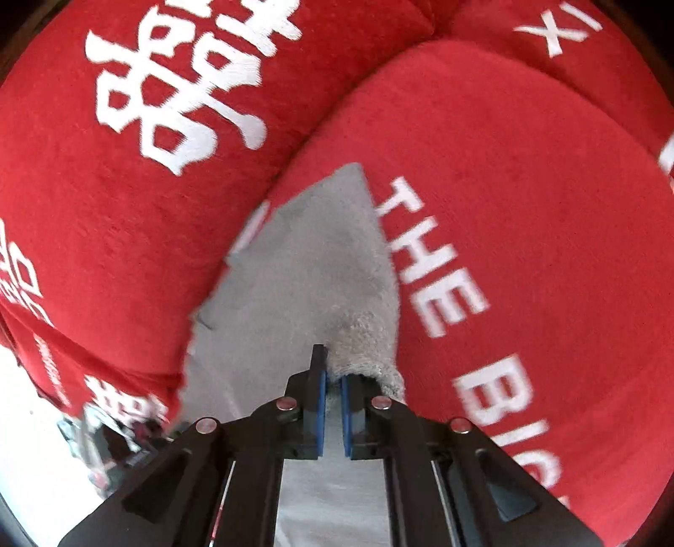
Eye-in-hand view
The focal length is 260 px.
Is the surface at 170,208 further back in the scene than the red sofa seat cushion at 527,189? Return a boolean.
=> True
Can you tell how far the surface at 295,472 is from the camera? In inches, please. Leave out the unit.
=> 6.2
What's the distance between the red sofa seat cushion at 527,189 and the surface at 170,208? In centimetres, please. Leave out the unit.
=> 29.1
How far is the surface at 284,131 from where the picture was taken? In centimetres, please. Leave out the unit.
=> 21.9
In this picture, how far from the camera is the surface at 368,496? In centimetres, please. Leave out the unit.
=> 11.3
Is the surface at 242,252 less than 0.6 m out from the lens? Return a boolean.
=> True
